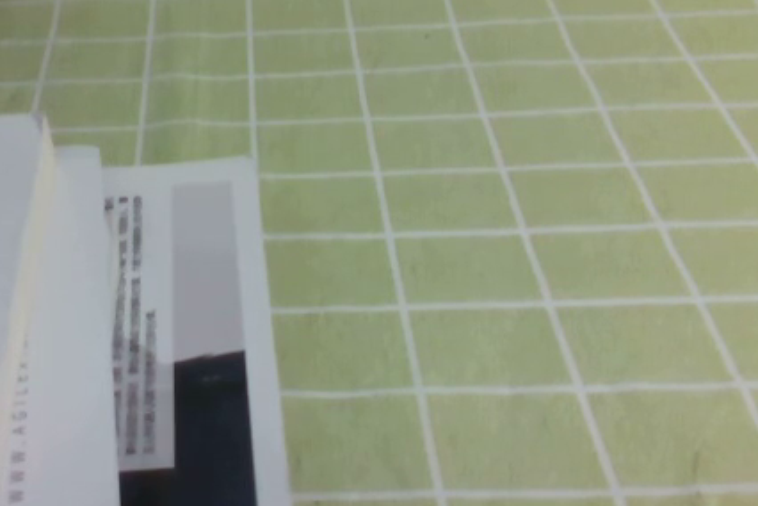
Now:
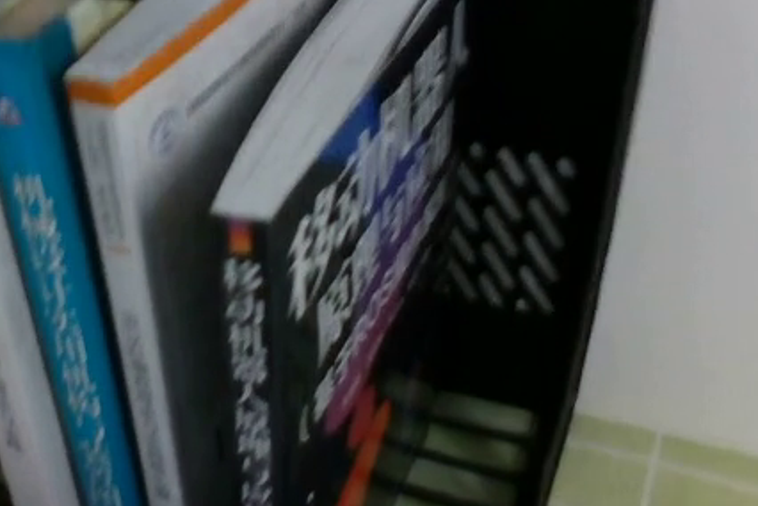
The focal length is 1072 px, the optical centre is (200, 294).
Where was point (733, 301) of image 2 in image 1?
out of view
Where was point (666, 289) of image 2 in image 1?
out of view
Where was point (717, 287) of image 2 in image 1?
out of view
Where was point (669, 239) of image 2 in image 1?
out of view
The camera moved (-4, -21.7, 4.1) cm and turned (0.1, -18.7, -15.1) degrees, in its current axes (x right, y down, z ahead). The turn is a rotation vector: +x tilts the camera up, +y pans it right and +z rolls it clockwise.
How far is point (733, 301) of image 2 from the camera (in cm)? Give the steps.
Match in image 1: out of view, so can't triangulate
Estimated depth ≈ 44.0 cm
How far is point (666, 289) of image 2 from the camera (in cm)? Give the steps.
Match in image 1: out of view, so can't triangulate
Estimated depth ≈ 44.9 cm
